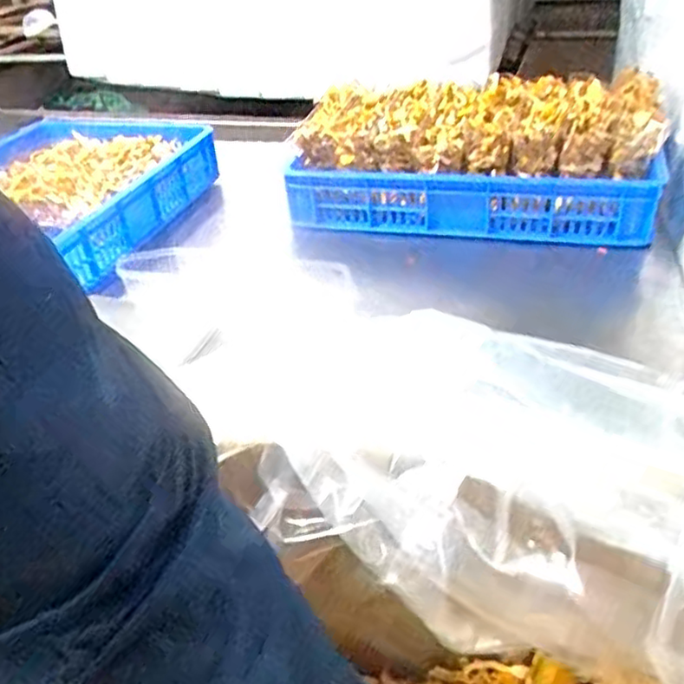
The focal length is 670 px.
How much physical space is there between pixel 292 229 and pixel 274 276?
0.12m

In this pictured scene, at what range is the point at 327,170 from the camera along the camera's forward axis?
3.636 ft

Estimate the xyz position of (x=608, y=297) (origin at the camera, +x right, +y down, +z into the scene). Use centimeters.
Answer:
(40.8, -6.8, 101.9)

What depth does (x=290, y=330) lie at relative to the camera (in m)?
1.30

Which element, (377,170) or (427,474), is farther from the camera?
(377,170)

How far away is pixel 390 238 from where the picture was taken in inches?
44.05

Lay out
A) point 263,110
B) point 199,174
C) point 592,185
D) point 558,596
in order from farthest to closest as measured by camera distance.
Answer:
point 263,110 > point 199,174 > point 592,185 > point 558,596

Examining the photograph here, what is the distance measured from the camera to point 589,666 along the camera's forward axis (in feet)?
1.23

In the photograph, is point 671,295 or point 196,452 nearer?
point 196,452

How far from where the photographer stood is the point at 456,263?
3.634ft

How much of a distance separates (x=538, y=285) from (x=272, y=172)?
0.50 metres

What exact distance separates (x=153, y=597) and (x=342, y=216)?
0.94 m

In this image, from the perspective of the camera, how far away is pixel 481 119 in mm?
1073

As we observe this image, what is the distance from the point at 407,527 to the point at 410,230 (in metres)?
0.79

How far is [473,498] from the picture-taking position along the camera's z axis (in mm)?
361

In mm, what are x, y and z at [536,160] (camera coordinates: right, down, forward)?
(321, -300, 1100)

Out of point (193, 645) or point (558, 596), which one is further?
point (558, 596)

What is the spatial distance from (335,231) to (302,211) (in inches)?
2.58

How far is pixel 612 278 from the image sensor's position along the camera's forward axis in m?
1.02

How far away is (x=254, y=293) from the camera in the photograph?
4.293 ft

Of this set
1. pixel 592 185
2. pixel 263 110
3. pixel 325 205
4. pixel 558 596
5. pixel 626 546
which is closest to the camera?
pixel 626 546

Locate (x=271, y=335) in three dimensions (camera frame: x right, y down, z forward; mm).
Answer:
(-140, -12, 1330)

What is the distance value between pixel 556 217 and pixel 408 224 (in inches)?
9.23
